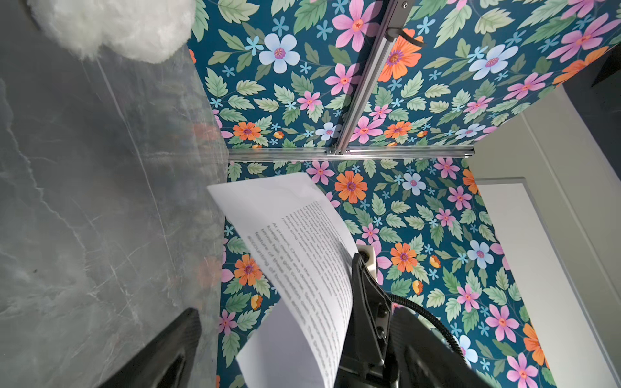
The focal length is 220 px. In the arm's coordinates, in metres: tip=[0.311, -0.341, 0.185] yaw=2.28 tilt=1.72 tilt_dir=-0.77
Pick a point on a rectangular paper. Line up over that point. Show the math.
Rectangular paper: at (313, 269)
Going straight down, the gripper lands: left of the picture
Gap right in the picture ≈ -0.046 m, ignoring height (the point only appears right of the landing spot because of the viewpoint)
Gap up in the picture ≈ 0.013 m
Picture right, in the arm's axes = (cos(yaw), sin(yaw)) = (cos(2.28), sin(2.28)) = (-0.651, 0.759)
Picture up, in the arm's axes = (-sin(yaw), cos(yaw)) = (-0.759, -0.651)
Move = gap right × picture right + gap up × picture up = -0.046 × (-0.651, 0.759) + 0.013 × (-0.759, -0.651) = (0.020, -0.043) m
Target = tip + move = (0.311, -0.341) + (0.020, -0.043) = (0.331, -0.384) m
Length of the move = √(0.020² + (-0.043)²) = 0.047 m
Lined up before the move (within 0.02 m)? 0.047 ≥ 0.02, so no
